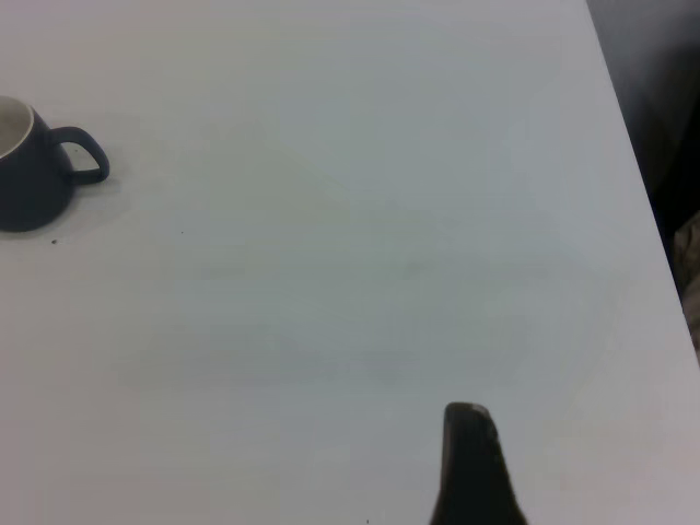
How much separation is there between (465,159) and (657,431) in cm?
27.9

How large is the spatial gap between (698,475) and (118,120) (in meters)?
0.572

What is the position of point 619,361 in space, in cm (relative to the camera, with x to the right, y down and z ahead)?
(20.7, 7.0, 50.5)

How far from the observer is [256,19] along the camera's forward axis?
724 millimetres

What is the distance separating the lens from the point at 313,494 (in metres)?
0.457

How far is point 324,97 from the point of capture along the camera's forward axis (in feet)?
2.161

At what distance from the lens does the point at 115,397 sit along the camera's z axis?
0.497 meters

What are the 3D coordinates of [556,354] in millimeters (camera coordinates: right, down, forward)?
(161, 66, 508)

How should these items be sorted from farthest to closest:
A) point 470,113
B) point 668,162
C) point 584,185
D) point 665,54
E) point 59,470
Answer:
point 668,162
point 665,54
point 470,113
point 584,185
point 59,470

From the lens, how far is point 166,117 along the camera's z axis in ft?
2.127

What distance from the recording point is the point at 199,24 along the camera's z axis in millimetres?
720

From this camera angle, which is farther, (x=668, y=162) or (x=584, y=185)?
(x=668, y=162)

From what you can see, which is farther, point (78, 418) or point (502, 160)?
point (502, 160)

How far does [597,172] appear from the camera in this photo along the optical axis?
601mm

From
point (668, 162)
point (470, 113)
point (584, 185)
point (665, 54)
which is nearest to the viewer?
point (584, 185)

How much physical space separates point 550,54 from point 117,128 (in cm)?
43.8

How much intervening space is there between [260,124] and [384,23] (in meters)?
0.189

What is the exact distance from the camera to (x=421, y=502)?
45.3 cm

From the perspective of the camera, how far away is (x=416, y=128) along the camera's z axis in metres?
0.635

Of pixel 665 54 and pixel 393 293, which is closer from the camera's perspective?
pixel 393 293

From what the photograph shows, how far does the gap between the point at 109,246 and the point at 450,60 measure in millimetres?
381

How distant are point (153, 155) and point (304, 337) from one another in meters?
0.239

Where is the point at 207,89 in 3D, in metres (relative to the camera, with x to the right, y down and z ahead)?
(-0.136, -0.179, 0.667)
